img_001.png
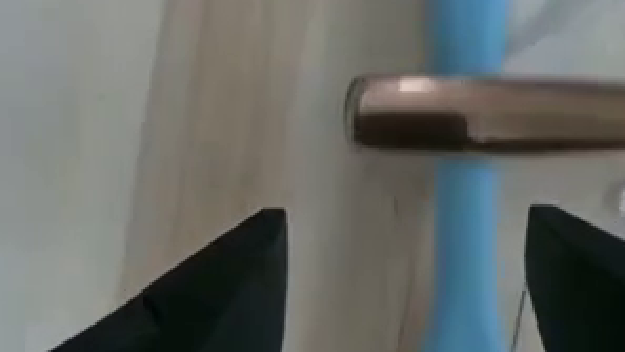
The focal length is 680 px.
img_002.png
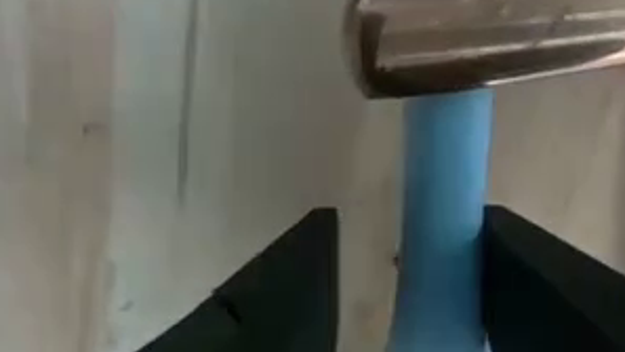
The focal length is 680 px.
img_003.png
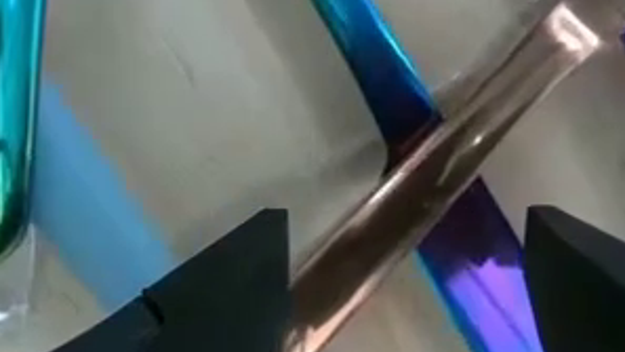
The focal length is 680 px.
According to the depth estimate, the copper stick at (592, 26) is 0.129 m from the camera.
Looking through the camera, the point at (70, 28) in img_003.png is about 0.153 m away.
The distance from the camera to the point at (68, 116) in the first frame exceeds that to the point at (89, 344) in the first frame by 0.086 m.
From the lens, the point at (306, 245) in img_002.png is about 0.091 m away.
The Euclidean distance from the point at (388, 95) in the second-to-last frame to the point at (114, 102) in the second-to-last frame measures 0.047 m.
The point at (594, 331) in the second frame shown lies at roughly 0.066 m from the camera.
